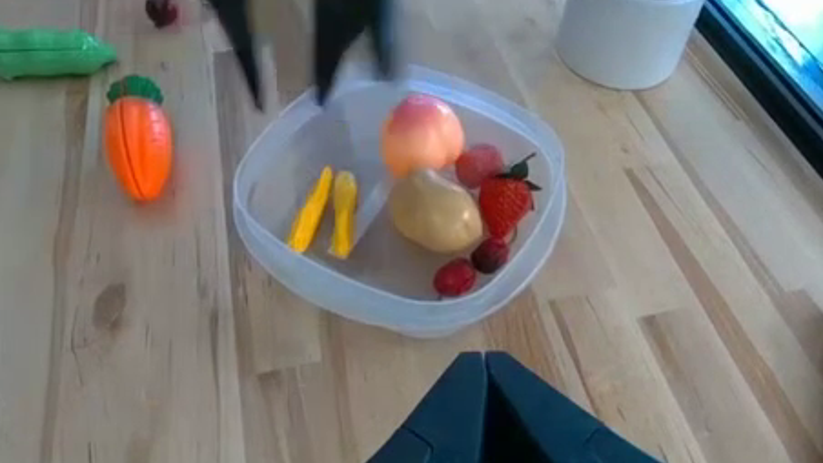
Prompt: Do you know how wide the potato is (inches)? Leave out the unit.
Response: 1.6

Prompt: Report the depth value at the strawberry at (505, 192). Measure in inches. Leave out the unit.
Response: 13.9

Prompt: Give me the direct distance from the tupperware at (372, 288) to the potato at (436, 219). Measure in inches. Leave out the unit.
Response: 2.2

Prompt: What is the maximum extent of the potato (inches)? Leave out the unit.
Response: 2.4

